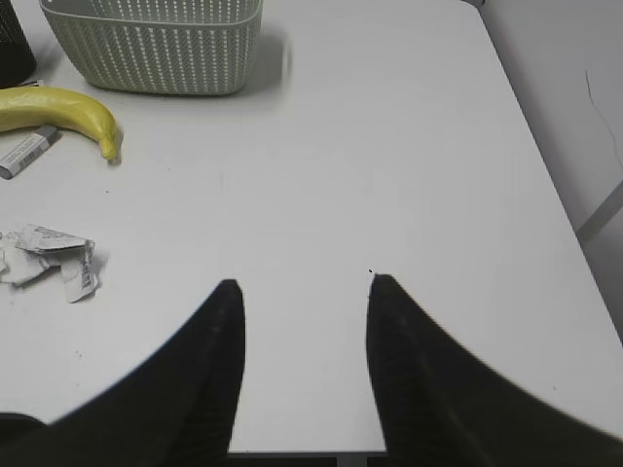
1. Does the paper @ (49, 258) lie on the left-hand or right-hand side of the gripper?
Left.
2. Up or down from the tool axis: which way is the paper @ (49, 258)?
Down.
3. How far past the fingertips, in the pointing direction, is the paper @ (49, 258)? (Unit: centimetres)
23.0 centimetres.
